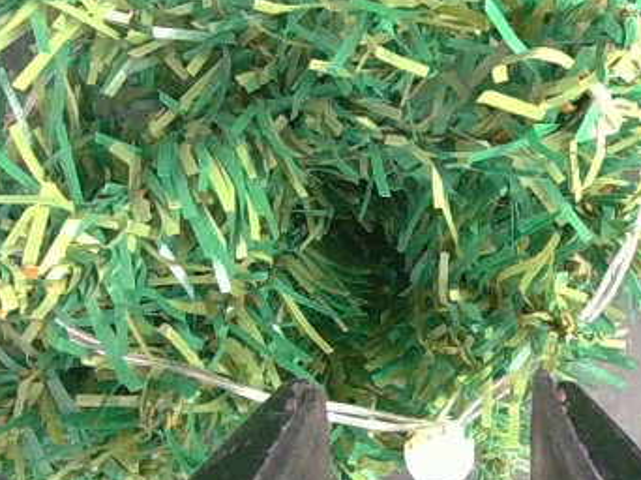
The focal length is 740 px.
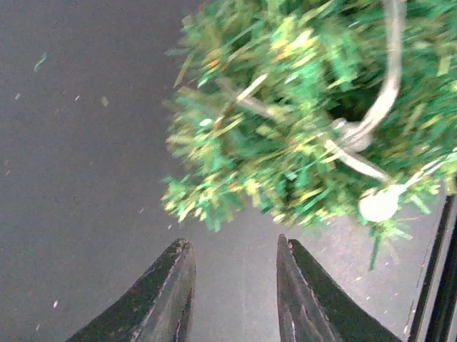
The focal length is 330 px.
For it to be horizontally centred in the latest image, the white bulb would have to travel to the left.
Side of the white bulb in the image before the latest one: right.
